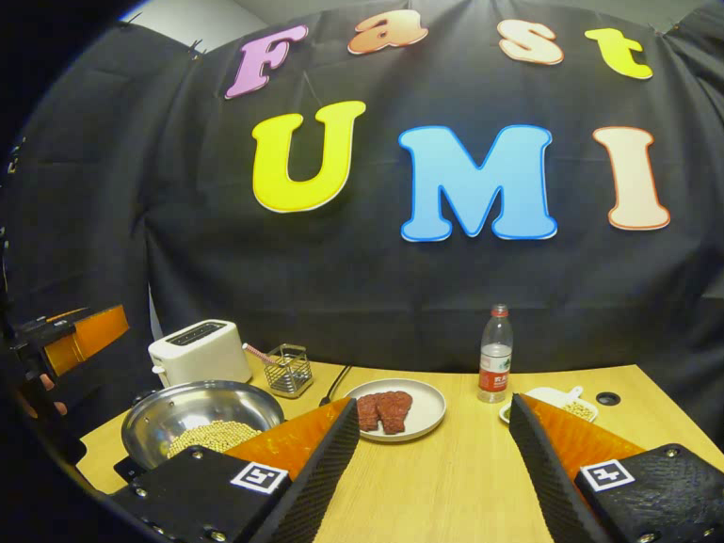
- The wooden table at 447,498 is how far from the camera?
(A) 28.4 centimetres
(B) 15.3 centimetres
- (A) 28.4 centimetres
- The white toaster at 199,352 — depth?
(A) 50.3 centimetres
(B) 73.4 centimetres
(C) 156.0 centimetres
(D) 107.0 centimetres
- (A) 50.3 centimetres
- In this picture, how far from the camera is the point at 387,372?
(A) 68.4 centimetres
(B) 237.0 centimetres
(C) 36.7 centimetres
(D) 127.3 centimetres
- (A) 68.4 centimetres
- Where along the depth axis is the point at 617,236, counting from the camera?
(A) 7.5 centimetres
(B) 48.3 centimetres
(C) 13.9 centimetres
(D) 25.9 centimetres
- (B) 48.3 centimetres
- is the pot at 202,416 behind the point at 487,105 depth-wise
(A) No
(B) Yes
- (A) No
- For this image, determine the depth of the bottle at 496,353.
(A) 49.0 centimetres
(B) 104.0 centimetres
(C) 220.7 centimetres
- (A) 49.0 centimetres
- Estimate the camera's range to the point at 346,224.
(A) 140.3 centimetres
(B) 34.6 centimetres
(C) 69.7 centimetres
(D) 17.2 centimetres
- (C) 69.7 centimetres
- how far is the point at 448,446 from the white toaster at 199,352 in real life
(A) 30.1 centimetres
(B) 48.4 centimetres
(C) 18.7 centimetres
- (B) 48.4 centimetres
